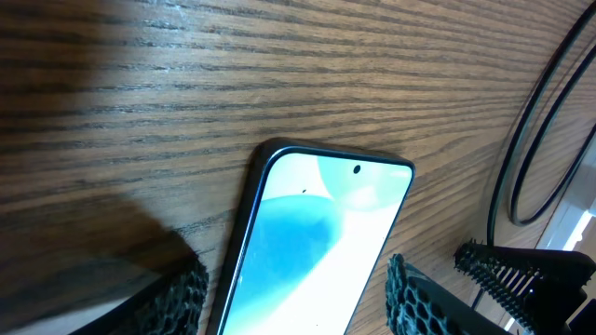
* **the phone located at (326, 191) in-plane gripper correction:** 1.0 centimetres to the right / 1.9 centimetres up
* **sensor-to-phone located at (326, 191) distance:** 10.5 centimetres
